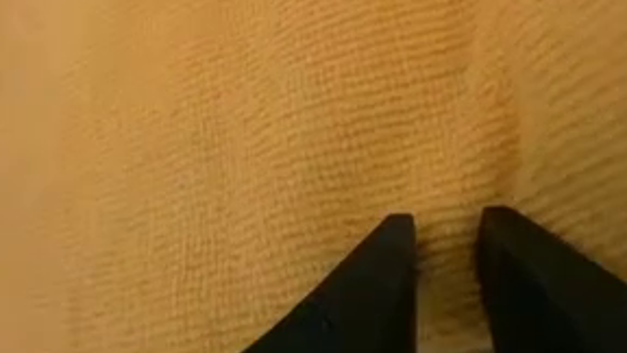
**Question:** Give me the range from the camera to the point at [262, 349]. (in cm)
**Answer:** The point at [262, 349] sits about 6.7 cm away.

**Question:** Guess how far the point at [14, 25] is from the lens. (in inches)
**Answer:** 6.6 in or so.

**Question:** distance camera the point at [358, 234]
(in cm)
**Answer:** Approximately 11.1 cm.

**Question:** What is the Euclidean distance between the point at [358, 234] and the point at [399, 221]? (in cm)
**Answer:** That's roughly 1.2 cm.

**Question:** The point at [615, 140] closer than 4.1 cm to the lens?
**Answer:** no

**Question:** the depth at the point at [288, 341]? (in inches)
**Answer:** 2.7 in or so.

